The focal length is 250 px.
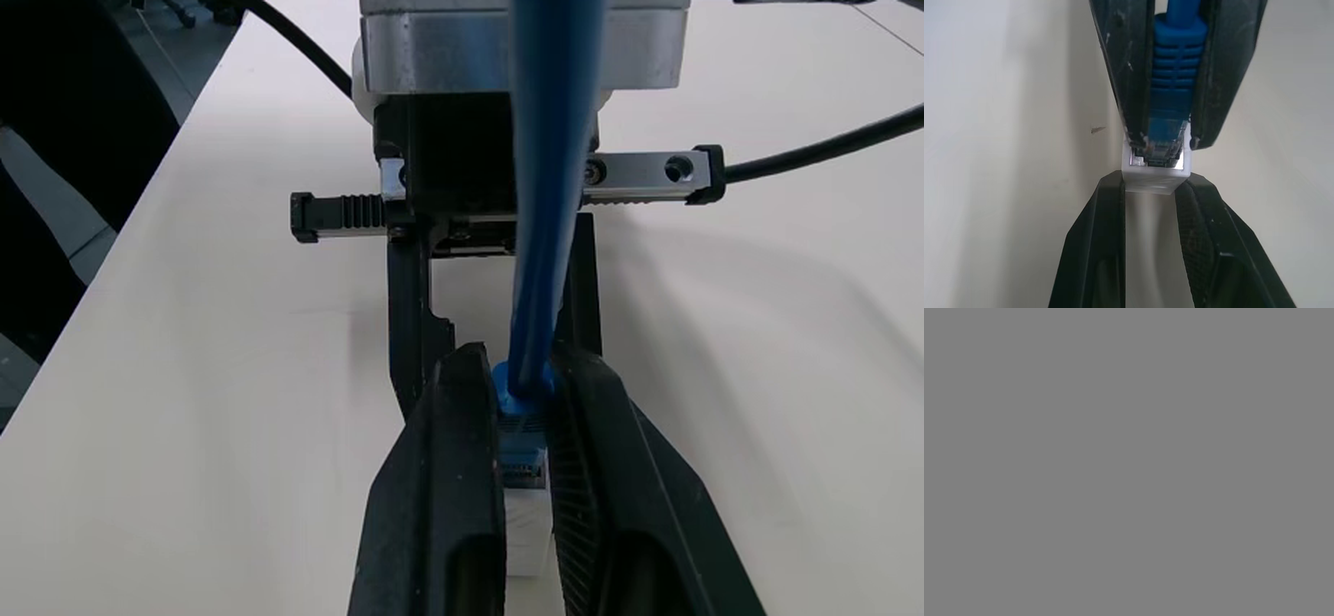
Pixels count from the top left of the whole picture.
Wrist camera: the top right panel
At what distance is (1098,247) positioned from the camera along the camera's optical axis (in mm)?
61

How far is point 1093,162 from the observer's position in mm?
113

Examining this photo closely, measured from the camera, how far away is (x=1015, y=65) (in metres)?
0.136

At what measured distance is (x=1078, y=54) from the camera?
13.8 centimetres

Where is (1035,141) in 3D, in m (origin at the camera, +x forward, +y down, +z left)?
(0.117, -0.006, 0.044)

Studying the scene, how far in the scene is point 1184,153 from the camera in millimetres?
80

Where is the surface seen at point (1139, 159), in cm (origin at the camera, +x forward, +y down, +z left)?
(8.1, 0.1, -0.3)

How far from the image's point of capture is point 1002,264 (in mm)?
98

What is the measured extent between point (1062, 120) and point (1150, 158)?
62 millimetres

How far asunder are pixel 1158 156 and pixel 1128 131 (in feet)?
0.060

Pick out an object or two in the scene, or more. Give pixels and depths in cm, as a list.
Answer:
- white coupler (1154,175): 8.2 cm

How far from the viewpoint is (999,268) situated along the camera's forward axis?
9.8 centimetres

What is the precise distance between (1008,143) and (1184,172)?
0.084 m

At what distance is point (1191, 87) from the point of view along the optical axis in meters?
0.056

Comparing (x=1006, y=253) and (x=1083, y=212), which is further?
(x=1006, y=253)

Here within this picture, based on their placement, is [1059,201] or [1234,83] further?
[1059,201]

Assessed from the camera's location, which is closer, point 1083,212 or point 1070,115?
point 1083,212

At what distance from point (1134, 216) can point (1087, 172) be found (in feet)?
0.093
